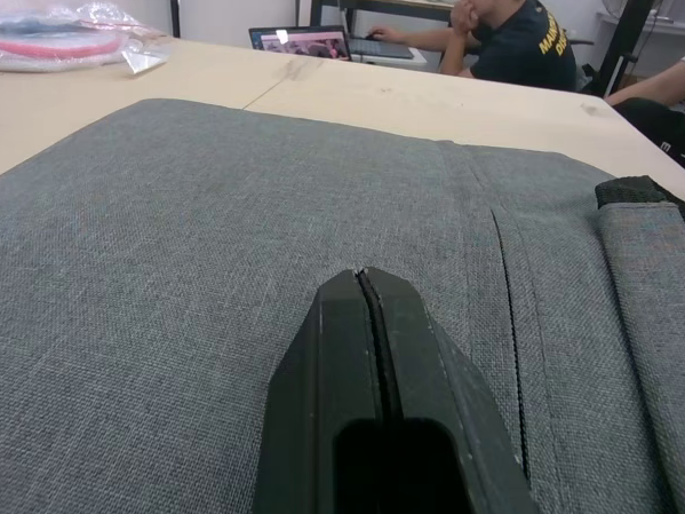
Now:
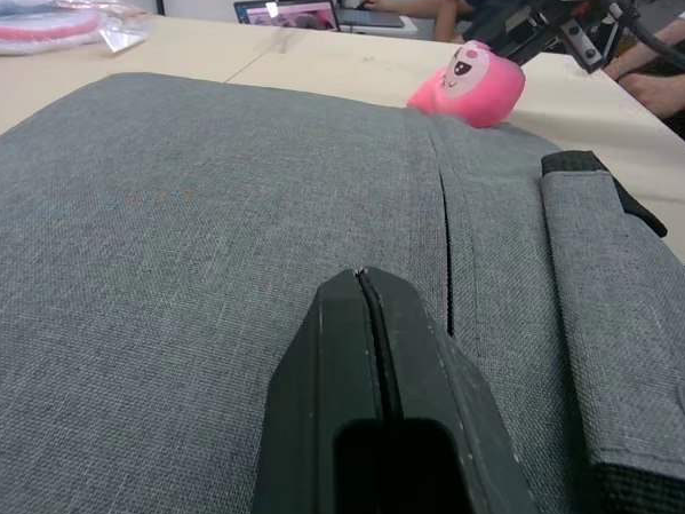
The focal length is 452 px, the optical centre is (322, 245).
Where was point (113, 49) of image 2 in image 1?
[134, 70]
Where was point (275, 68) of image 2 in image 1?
[294, 94]
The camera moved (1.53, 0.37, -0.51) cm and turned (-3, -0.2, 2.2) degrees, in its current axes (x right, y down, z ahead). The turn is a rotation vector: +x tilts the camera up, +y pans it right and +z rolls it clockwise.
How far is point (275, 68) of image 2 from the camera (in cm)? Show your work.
Match in image 1: (294, 94)
Lens distortion: small
Corrected for the turn = (294, 94) rotated by (3, 0.2, -2.2) degrees = (289, 68)
Disparity in x = 289 − 275 = 14 px
Pixels from centre = 289 − 322 = -33 px
Depth = (focal length × move right − pixels from centre × move ahead) / disparity = (452 × 1.53 − (-33) × (-0.51)) / 14 = (691.56 − 16.83) / 14 = 674.73 / 14 = 48.2 cm
